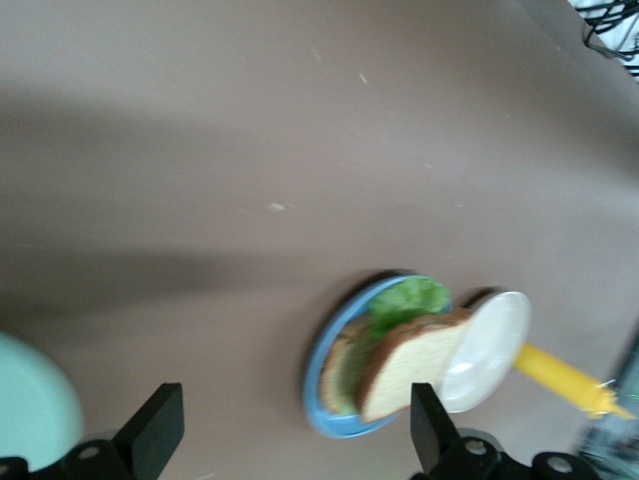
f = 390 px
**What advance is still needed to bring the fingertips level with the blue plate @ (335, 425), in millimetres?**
about 248 millimetres

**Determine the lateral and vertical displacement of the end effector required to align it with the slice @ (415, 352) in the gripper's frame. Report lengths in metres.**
right: 0.105 metres; down: 0.068 metres

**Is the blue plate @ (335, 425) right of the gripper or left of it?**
right

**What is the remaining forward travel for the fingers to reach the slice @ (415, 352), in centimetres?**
about 22.6 centimetres

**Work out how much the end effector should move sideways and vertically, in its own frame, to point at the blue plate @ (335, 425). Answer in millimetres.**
right: 24 millimetres; down: 160 millimetres

